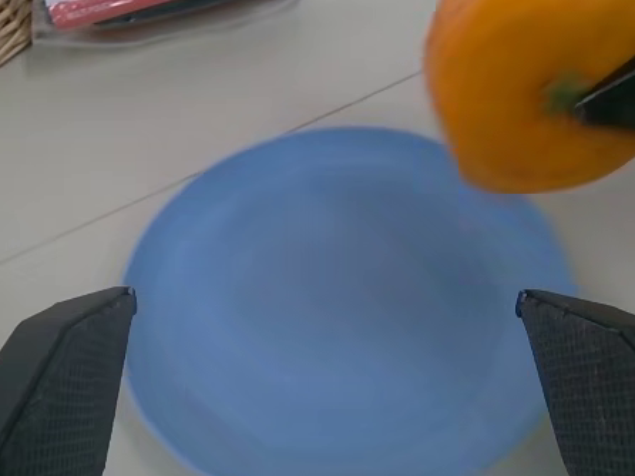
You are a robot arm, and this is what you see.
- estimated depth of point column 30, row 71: 437 mm
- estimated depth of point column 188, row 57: 423 mm
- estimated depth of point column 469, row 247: 267 mm
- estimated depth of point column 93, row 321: 79 mm
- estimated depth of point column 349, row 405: 228 mm
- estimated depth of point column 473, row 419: 211 mm
